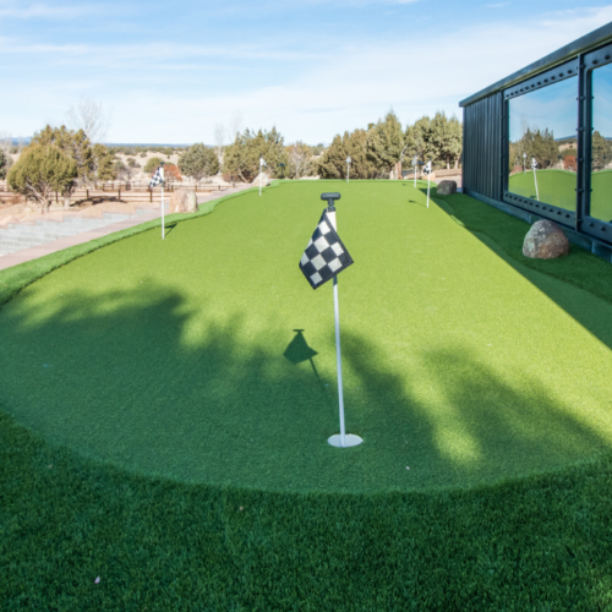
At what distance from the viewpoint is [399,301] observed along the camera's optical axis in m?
6.85

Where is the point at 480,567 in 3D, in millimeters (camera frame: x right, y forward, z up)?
(804, 2720, -1184)

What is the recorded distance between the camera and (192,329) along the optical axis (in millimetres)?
6227

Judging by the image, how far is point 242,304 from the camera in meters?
7.05

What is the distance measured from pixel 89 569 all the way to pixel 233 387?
79.0 inches

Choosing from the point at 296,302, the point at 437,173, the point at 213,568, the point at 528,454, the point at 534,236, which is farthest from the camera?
the point at 437,173

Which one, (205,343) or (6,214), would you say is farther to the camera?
(6,214)

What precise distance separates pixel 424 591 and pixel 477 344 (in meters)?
3.15

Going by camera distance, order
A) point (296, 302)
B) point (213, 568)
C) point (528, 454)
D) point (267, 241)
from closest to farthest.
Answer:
point (213, 568), point (528, 454), point (296, 302), point (267, 241)

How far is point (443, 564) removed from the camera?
9.02 feet

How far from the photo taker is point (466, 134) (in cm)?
1808

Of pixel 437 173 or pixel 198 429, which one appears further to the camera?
pixel 437 173

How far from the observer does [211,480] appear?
3.49 metres

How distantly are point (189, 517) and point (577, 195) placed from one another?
8122 mm

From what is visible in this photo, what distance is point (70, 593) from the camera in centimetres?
276

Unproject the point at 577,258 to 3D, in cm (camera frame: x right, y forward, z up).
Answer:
(397, 811, 69)

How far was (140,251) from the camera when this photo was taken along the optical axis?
10410mm

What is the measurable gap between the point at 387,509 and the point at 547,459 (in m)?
1.09

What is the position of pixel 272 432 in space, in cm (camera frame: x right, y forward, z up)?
(-22, 403, -85)

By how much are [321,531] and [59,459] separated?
1793mm

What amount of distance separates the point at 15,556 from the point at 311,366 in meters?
2.65

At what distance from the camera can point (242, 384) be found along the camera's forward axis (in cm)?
481

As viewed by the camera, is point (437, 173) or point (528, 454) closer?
point (528, 454)
